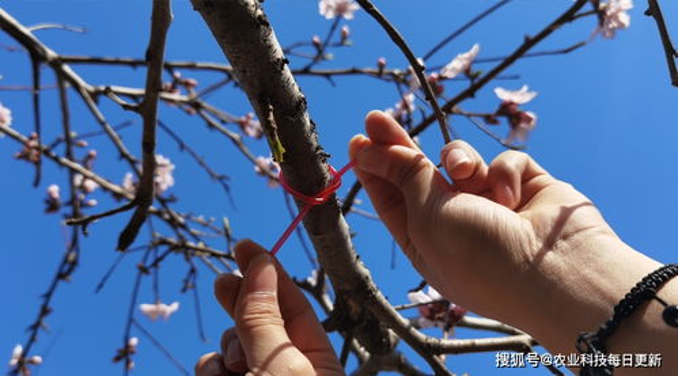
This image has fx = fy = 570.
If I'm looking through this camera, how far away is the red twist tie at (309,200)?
25.7 centimetres
